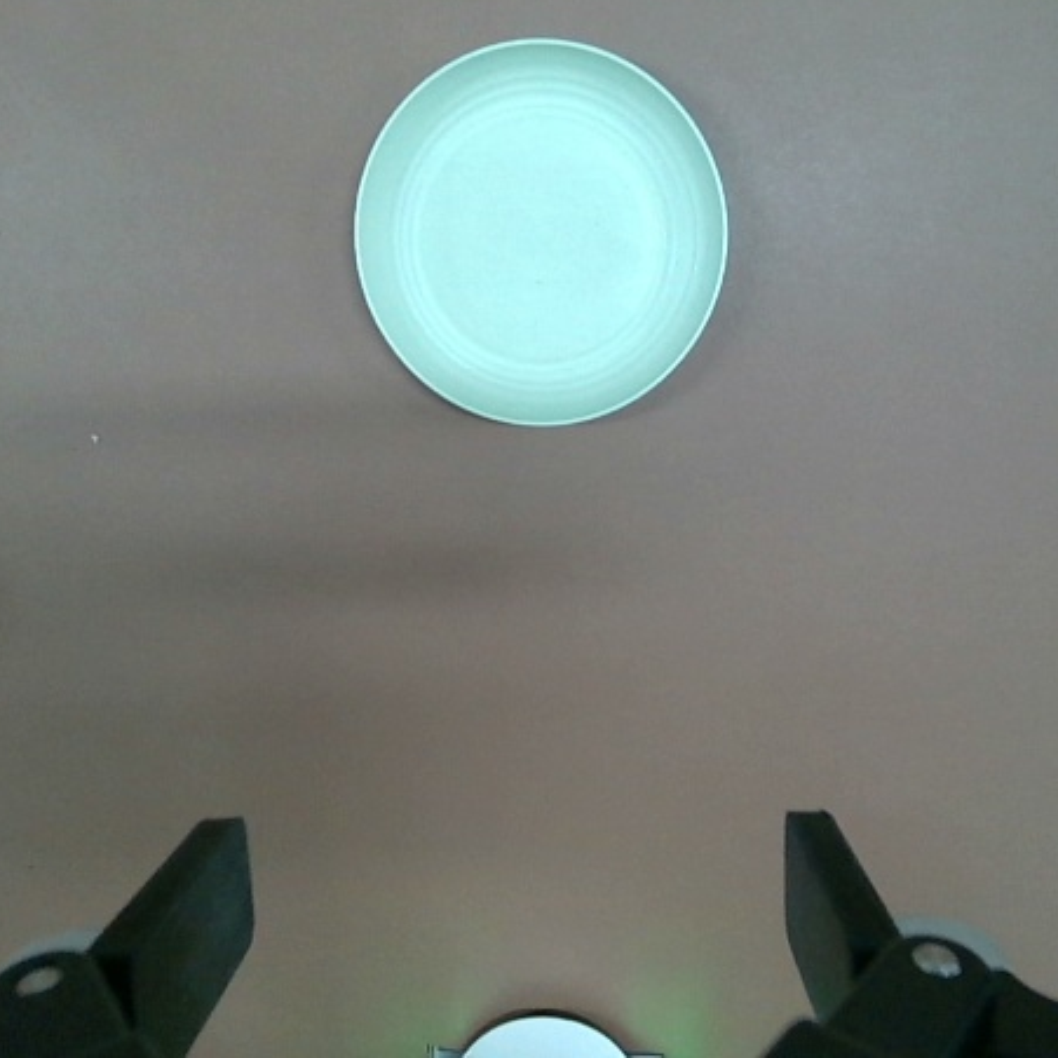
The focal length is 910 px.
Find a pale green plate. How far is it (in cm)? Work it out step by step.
Pixel: (543, 224)
Edge pixels: (540, 41), (540, 423)
Apparent size = 423 - 41 = 382 px
True size ≈ 22.4 cm
Depth = focal length × true size / apparent size = 910 × 22.4 / 382 = 53.4 cm
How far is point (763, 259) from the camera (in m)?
0.565
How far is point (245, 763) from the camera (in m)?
0.654
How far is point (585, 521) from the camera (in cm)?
60.7
